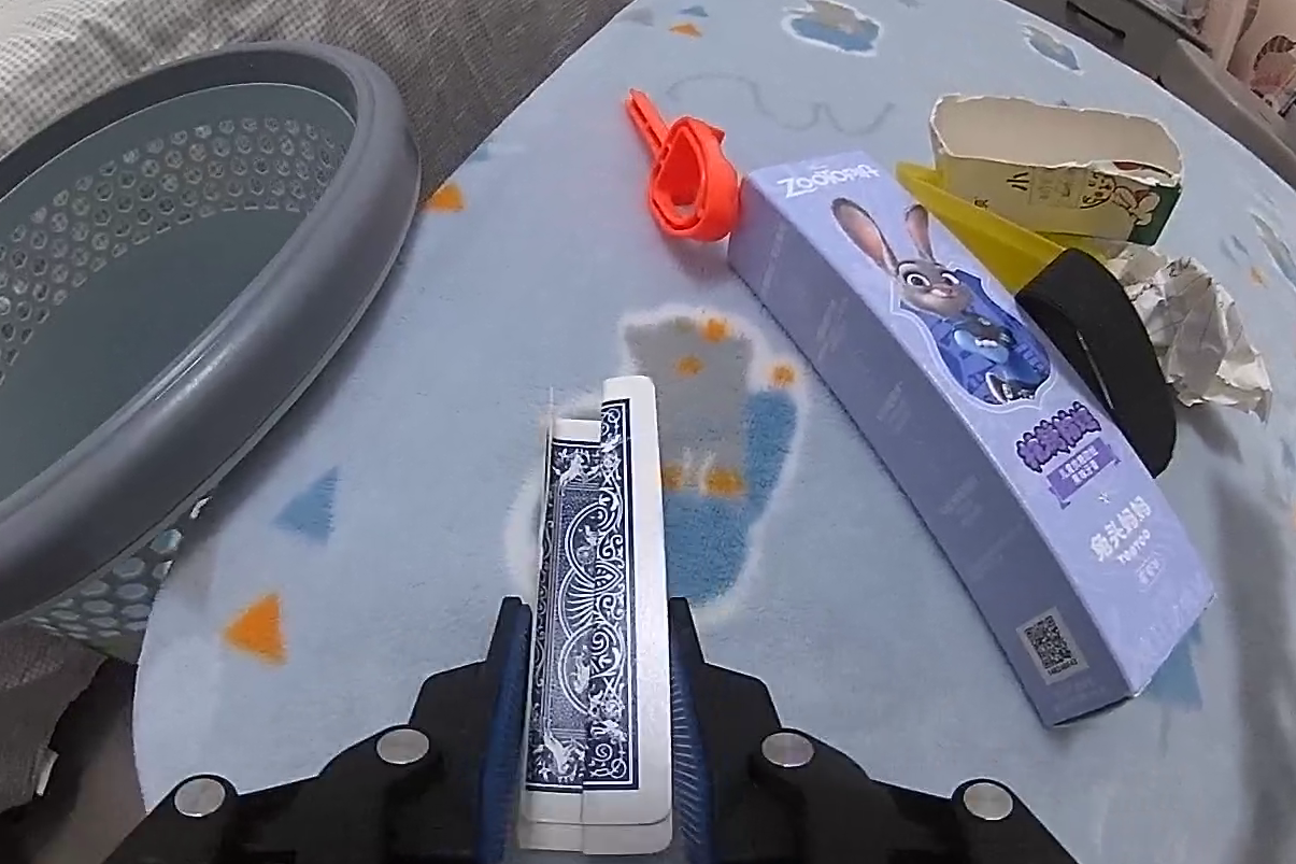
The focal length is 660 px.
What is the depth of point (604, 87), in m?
0.226
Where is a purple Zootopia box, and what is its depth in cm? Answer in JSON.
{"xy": [966, 406], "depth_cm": 11.8}
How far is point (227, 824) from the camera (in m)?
0.060
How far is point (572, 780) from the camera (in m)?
0.106
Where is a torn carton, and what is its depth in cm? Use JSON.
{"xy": [1052, 180], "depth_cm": 14.6}
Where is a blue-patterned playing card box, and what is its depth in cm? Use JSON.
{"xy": [597, 556], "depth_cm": 12.6}
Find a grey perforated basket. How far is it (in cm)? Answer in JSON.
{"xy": [84, 373], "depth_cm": 28.4}
